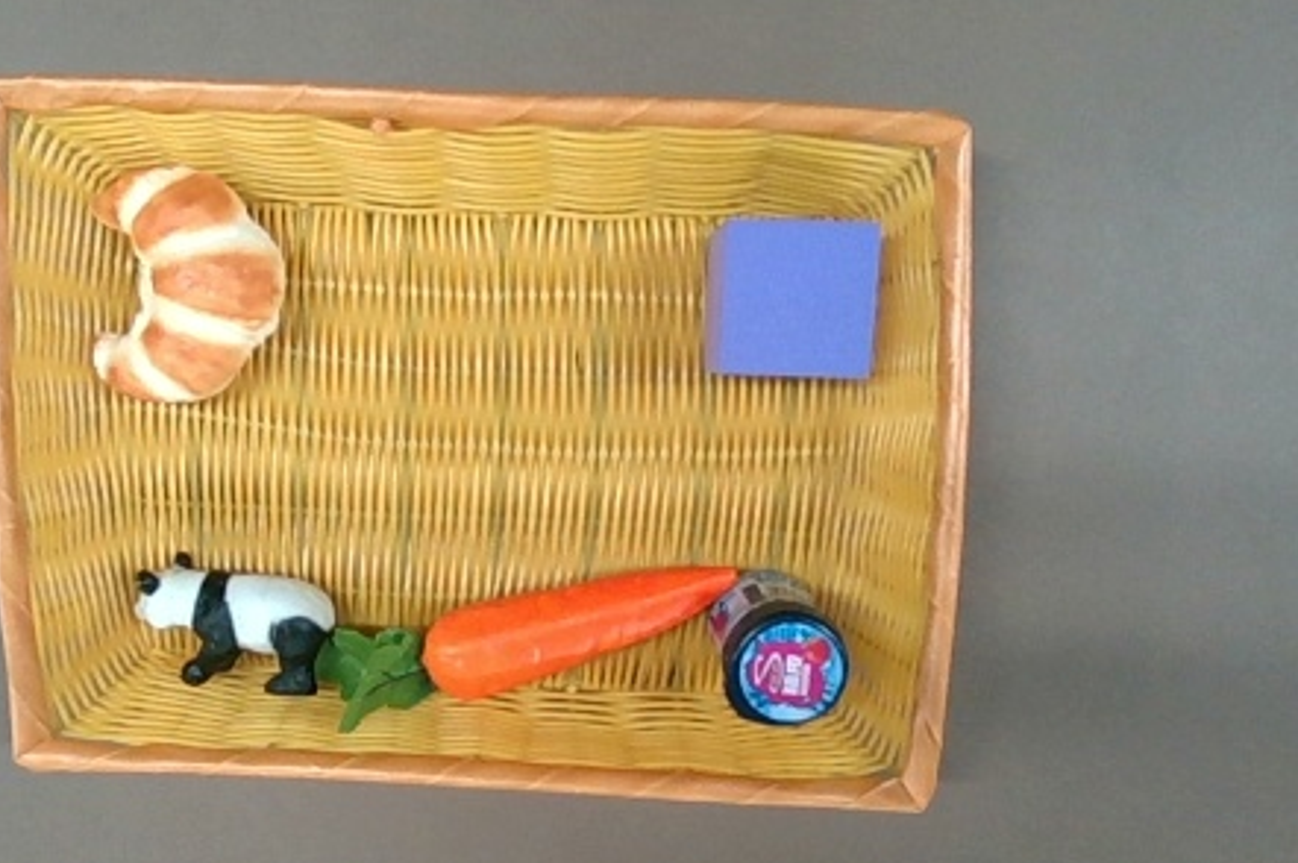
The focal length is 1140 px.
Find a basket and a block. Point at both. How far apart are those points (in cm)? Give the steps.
Basket: pixel (483, 412), depth ~ 51.7 cm
Block: pixel (791, 280), depth ~ 44.5 cm
Difference in the image plane ~ 13.3 cm
Depth difference = 51.7 - 44.5 = 7.2 cm
Total distance = sqrt(difference in the image plane**2 + depth difference**2) = sqrt(13.3**2 + 7.2**2) = 15.1 cm
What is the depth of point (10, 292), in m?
0.462
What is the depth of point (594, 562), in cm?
52.5
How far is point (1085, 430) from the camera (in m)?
0.517
